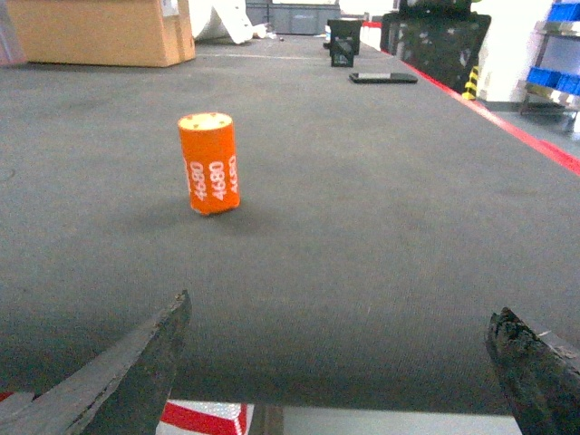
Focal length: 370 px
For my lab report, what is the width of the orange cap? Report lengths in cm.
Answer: Something like 4.3 cm.
